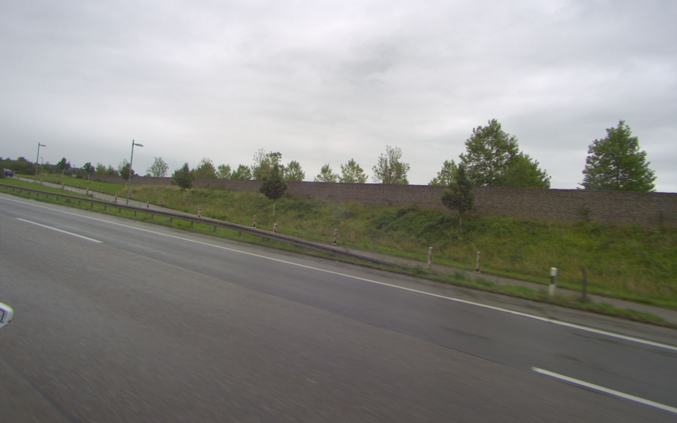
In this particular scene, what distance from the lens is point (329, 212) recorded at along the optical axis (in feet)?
114

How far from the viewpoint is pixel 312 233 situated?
31657 millimetres

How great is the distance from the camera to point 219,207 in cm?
4381

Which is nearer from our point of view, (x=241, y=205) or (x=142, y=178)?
(x=241, y=205)

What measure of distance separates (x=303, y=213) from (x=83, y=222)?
21792 millimetres

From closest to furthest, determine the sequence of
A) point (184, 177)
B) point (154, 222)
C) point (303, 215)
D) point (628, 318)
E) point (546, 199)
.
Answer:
1. point (628, 318)
2. point (154, 222)
3. point (546, 199)
4. point (303, 215)
5. point (184, 177)

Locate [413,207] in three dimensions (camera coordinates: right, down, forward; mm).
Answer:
(6368, -1161, 30051)

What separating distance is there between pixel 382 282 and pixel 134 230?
11526 millimetres

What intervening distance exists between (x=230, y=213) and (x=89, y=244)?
32.5 m

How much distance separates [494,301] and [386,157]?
2724 cm

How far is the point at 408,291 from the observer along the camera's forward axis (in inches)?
350

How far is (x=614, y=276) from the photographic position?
18.2 metres

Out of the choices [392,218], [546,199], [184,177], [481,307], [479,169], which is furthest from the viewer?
[184,177]

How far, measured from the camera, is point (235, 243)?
16532mm

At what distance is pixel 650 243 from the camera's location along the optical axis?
19.4 metres

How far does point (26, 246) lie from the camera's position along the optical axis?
7.95 metres

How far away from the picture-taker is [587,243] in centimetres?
2082

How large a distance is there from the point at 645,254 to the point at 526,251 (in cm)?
568

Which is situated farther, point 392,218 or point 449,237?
point 392,218

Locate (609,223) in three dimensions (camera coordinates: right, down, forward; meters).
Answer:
(16.53, 0.16, 21.34)

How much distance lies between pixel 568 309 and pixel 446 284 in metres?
3.41

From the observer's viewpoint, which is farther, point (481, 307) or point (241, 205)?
point (241, 205)

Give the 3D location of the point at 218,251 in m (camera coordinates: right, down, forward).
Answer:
(-4.07, 1.00, 11.67)
